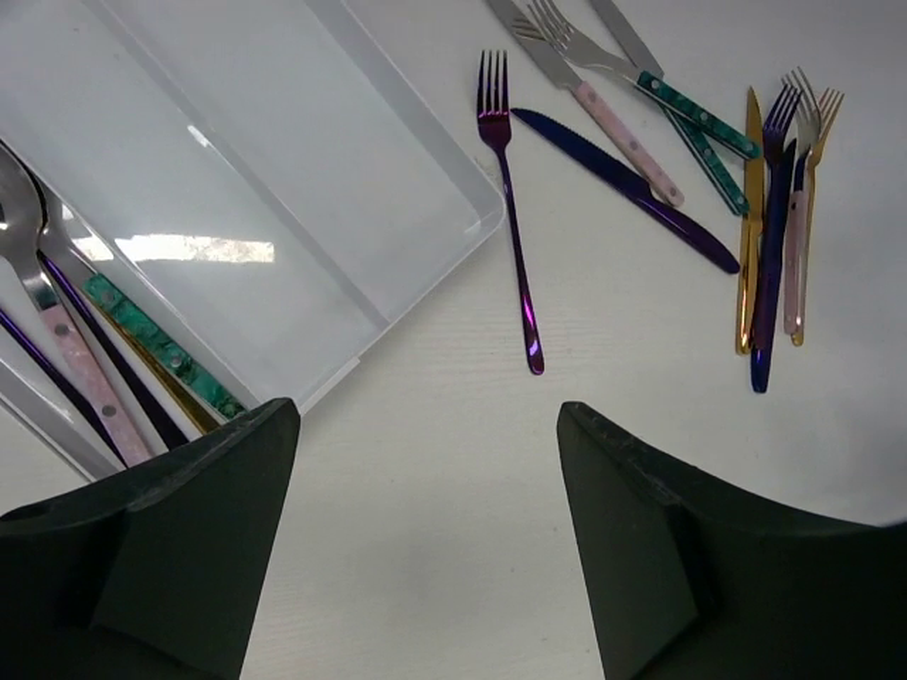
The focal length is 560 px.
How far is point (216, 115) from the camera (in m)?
0.315
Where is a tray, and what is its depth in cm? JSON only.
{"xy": [299, 128], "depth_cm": 33.0}
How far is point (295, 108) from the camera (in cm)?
33.0
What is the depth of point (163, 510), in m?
0.083
